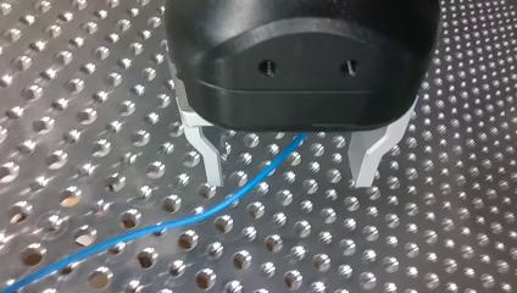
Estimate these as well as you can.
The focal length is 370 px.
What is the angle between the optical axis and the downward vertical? 38°
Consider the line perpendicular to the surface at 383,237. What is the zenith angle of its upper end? 0°
